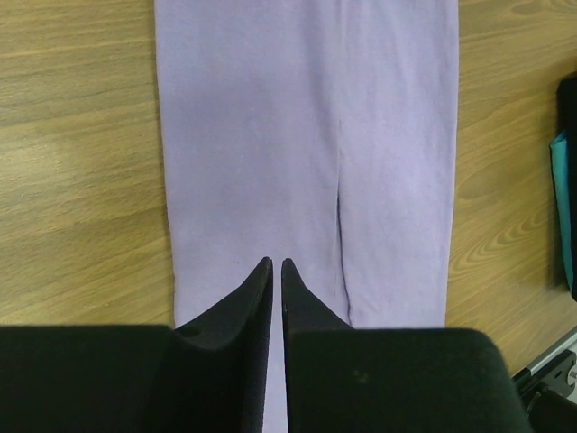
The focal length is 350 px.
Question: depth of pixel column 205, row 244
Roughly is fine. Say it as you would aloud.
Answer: two hundred fifteen millimetres

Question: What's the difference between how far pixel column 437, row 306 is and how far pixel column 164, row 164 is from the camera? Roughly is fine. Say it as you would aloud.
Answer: one hundred twenty-eight millimetres

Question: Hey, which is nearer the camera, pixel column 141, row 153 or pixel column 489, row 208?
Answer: pixel column 141, row 153

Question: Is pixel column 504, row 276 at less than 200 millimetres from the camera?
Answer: no

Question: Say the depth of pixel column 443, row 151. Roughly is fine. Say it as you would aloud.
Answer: two hundred eighty-six millimetres

